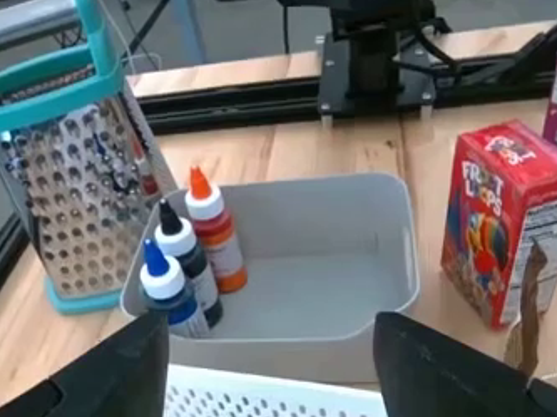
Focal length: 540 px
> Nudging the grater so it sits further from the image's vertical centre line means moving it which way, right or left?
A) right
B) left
B)
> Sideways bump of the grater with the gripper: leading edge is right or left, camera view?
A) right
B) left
B)
